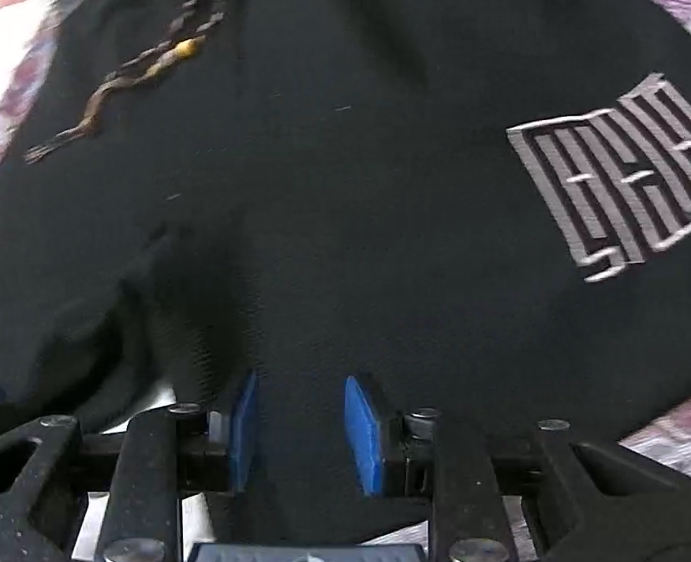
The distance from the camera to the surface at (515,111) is 0.256 m.
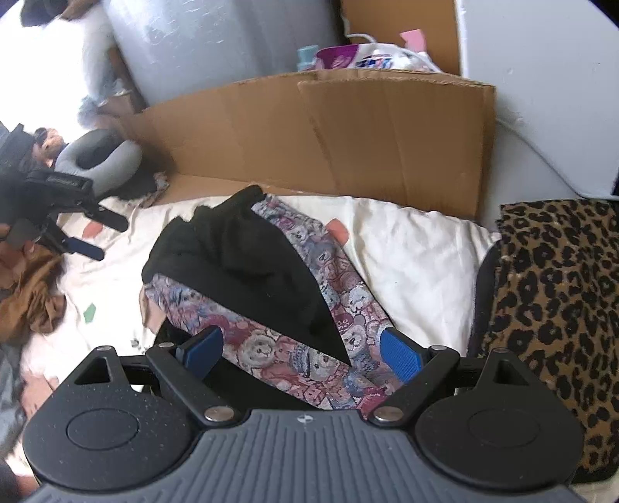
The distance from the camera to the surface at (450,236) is 0.329 m.
